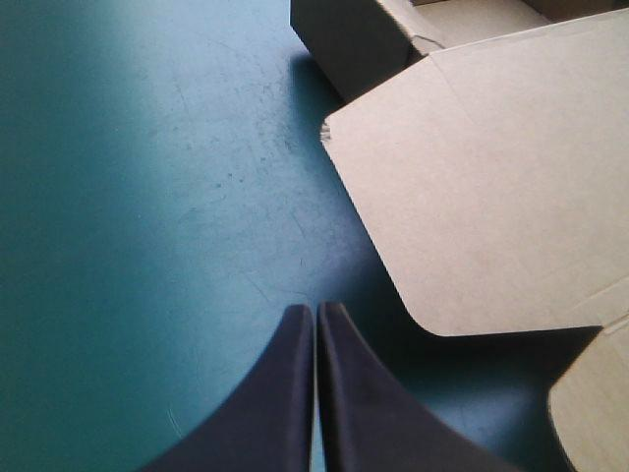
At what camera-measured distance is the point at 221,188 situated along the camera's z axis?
1.064ft

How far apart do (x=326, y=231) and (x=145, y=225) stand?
0.113 metres

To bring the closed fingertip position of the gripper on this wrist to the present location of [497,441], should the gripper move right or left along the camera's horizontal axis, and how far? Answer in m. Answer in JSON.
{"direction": "right", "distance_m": 0.091}

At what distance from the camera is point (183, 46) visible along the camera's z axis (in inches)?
16.23

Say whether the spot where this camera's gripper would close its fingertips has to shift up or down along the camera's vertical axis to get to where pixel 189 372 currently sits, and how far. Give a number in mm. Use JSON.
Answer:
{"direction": "down", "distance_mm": 51}

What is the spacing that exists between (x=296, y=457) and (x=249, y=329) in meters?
0.211

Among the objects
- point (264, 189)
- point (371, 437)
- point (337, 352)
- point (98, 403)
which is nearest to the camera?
point (371, 437)

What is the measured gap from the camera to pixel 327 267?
0.295 m

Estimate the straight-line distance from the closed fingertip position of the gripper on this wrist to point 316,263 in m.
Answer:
0.177

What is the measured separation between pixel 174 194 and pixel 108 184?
0.141ft

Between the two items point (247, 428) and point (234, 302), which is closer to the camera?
point (247, 428)

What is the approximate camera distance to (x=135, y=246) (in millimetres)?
292

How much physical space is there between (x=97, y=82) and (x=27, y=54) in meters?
0.065

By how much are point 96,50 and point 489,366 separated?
0.369 metres

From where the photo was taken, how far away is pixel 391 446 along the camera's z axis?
0.063m

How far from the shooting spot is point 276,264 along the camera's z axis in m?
0.294

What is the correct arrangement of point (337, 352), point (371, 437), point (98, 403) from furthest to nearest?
1. point (98, 403)
2. point (337, 352)
3. point (371, 437)

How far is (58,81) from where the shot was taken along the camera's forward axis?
1.218ft

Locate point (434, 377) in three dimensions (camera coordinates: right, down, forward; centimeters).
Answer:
(6.6, 8.8, 26.1)

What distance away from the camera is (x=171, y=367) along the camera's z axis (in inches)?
9.86

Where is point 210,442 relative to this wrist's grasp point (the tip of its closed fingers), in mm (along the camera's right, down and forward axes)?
(-15, -1, -55)

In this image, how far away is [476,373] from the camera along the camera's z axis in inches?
10.41

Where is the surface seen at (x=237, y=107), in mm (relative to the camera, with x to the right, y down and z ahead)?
(-56, -80, 373)

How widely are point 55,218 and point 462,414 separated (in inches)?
10.11

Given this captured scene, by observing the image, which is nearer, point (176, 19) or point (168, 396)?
point (168, 396)

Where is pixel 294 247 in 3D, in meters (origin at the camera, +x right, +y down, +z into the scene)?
(-0.010, 0.022, 0.302)
